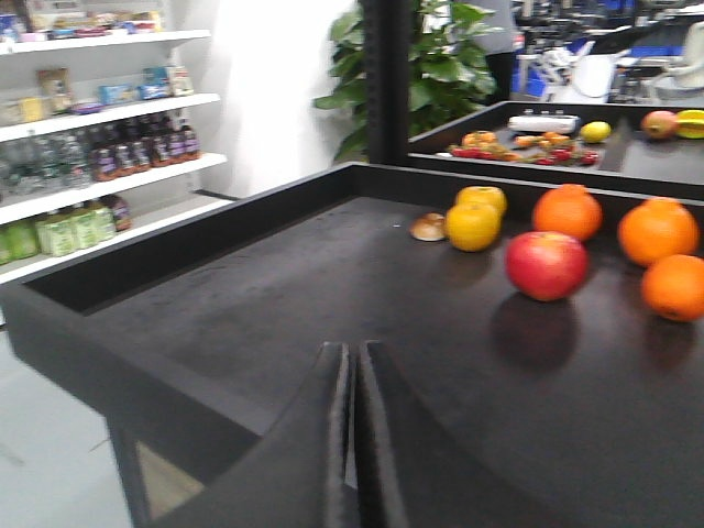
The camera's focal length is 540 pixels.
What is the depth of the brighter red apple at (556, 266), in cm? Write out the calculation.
Real size ≈ 10.0 cm
Opposite edges: (505, 266), (587, 266)
Size in pixels = 587 − 505 = 82 px
Distance from the camera = focal length × real size ÷ size in pixels = 540 × 10.0 ÷ 82 = 65.9 cm
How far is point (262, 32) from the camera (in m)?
2.57
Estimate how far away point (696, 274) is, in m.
0.62
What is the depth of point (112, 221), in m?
2.50
